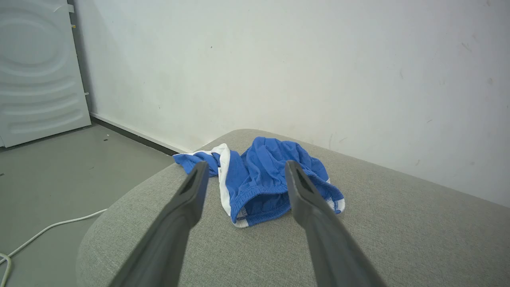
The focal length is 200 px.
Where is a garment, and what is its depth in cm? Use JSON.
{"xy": [263, 179], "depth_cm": 28.7}
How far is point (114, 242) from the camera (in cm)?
26.3
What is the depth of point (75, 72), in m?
1.232
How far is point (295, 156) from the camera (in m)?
0.323
